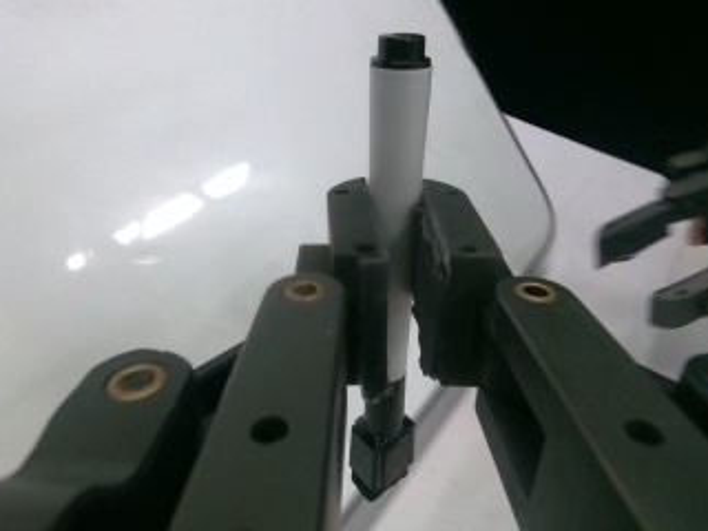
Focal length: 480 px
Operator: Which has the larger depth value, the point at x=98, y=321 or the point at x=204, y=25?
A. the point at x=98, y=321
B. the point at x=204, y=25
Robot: B.
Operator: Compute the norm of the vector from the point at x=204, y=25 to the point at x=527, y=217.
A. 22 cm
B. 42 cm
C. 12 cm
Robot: A.
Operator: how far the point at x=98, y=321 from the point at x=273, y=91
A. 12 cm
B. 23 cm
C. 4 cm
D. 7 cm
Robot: A.
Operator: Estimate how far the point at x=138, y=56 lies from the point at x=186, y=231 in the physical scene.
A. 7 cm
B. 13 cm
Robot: A.
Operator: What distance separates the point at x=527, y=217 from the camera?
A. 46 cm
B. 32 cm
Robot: B.
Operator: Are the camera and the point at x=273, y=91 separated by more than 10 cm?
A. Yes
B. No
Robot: A.
